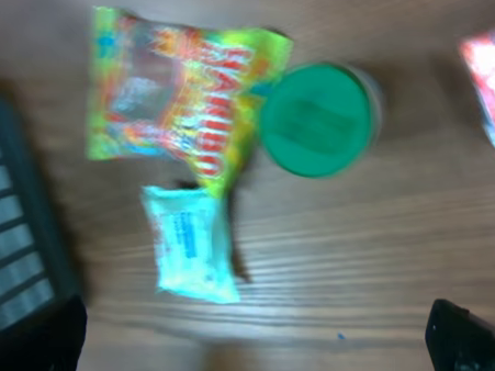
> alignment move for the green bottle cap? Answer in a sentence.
3.5 centimeters right and 2.6 centimeters up should do it.
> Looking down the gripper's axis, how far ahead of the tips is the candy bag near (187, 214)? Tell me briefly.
20.6 centimeters ahead.
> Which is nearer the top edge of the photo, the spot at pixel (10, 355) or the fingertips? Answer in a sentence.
The fingertips are nearer the top of the photo than the spot at pixel (10, 355).
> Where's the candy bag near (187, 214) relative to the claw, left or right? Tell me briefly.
Left, judging by the image.
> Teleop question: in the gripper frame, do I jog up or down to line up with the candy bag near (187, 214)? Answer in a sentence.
For pointing at the candy bag near (187, 214), the required vertical shift in the end effector's frame is down.
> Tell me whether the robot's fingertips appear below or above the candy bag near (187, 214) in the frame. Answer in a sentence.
In the frame, the robot's fingertips are below the candy bag near (187, 214).
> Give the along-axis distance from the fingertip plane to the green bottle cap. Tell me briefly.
Still 12.8 centimeters.
